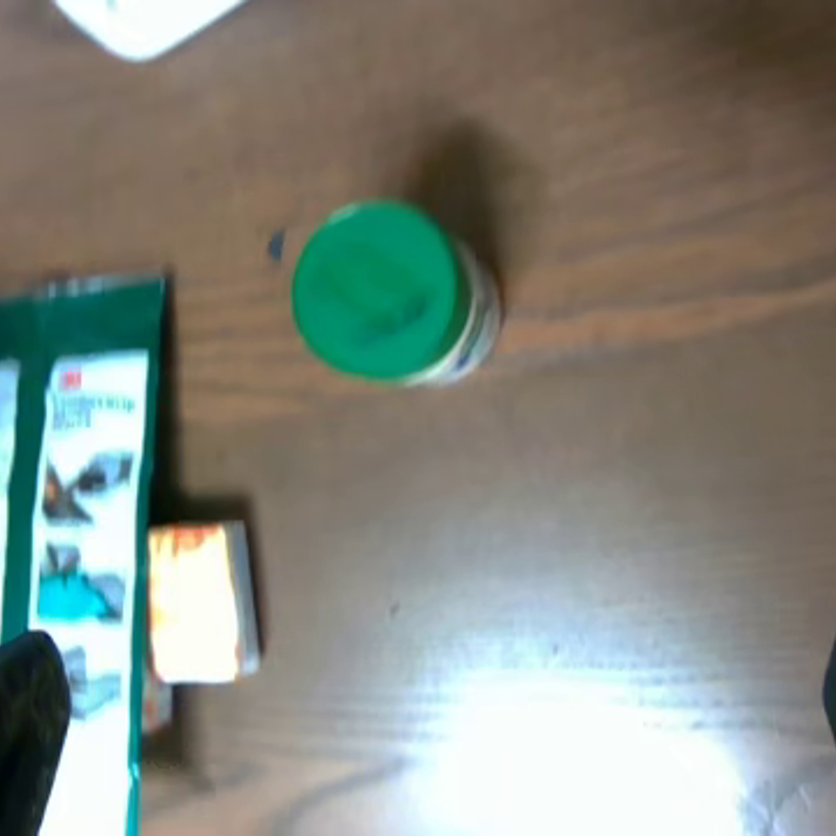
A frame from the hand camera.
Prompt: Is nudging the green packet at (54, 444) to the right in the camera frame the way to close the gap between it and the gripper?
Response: Yes.

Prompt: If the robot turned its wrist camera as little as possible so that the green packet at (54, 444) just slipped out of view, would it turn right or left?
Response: Right.

